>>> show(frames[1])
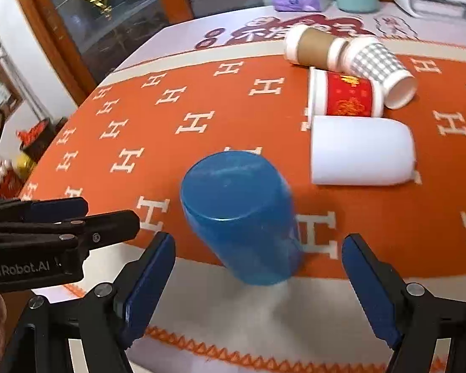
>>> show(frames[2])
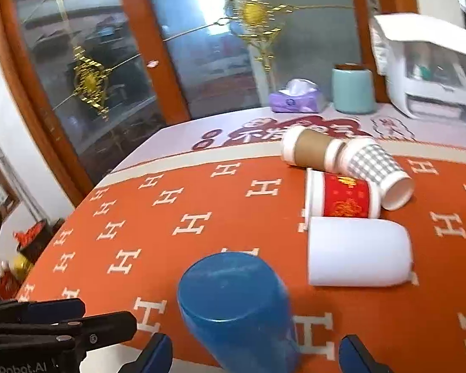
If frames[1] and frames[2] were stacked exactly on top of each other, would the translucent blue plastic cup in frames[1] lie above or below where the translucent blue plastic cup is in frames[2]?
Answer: above
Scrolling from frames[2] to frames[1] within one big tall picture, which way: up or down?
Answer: down
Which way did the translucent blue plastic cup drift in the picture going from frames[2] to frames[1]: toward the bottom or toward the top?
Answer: toward the top
